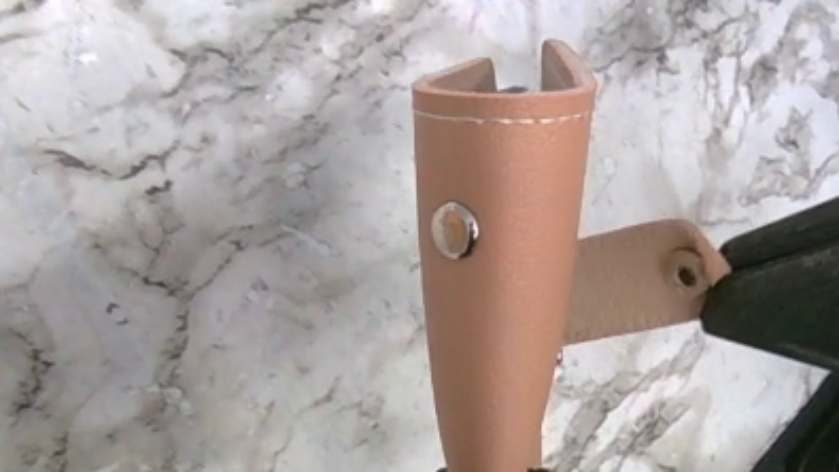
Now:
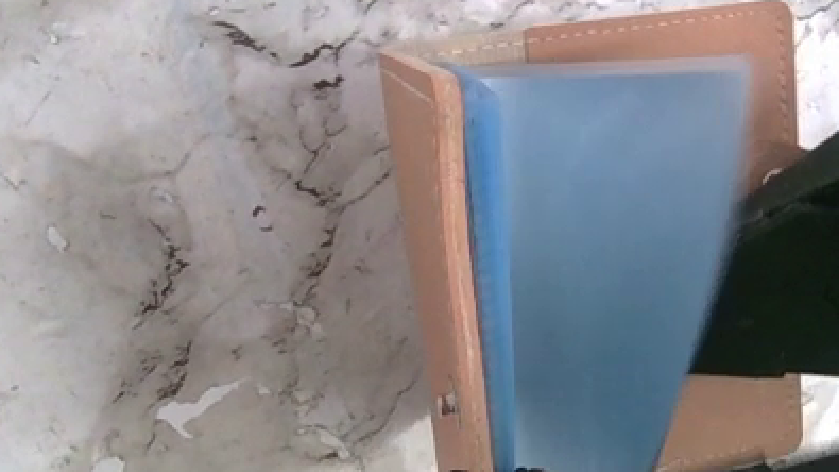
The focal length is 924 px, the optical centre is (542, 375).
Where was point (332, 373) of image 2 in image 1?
[207, 443]
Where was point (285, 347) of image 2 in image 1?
[158, 426]
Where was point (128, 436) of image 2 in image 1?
out of view
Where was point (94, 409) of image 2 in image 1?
out of view
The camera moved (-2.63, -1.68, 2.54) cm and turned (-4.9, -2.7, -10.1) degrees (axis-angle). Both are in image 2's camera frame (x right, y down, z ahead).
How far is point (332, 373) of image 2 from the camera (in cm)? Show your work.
Match in image 1: (207, 443)
Lens distortion: small
With the camera's turn undone = (207, 443) rotated by (4.9, 2.7, 10.1) degrees = (256, 309)
Parallax in x = 256 - 332 = -76 px
Pixels from centre = 256 - 542 = -286 px
Depth = (focal length * move right - pixels from centre * move ahead) / parallax = (924 * (-2.63) - (-286) * 2.54) / (-76) = (-2430.12 - (-726.44)) / (-76) = -1703.68 / (-76) = 22.4 cm
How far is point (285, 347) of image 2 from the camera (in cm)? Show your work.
Match in image 1: (158, 426)
Lens distortion: small
With the camera's turn undone = (158, 426) rotated by (4.9, 2.7, 10.1) degrees = (211, 284)
Parallax in x = 211 - 285 = -74 px
Pixels from centre = 211 - 542 = -331 px
Depth = (focal length * move right - pixels from centre * move ahead) / parallax = (924 * (-2.63) - (-331) * 2.54) / (-74) = (-2430.12 - (-840.74)) / (-74) = -1589.38 / (-74) = 21.5 cm
